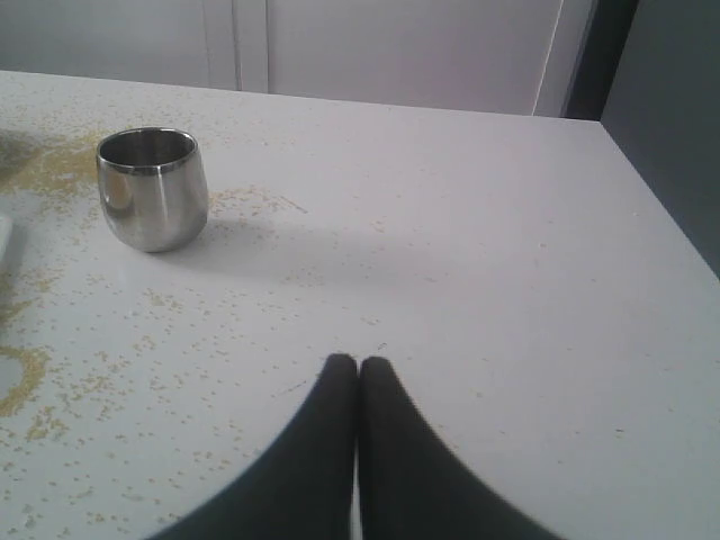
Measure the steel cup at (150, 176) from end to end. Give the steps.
True size ≈ 9.7 cm
Endpoints: (143, 127), (162, 252)
Size in pixels = √((162 - 143)² + (252 - 127)²) = 126 px
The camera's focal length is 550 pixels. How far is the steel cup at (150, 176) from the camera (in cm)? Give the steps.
Distance = focal length · true size / size in pixels = 550 · 9.7 / 126 = 42.3 cm
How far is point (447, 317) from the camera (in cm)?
38.7
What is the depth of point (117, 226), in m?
0.412
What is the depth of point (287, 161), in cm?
57.3
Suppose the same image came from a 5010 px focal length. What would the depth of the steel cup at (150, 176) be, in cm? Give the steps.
Distance = focal length · true size / size in pixels = 5010 · 9.7 / 126 = 385.7 cm
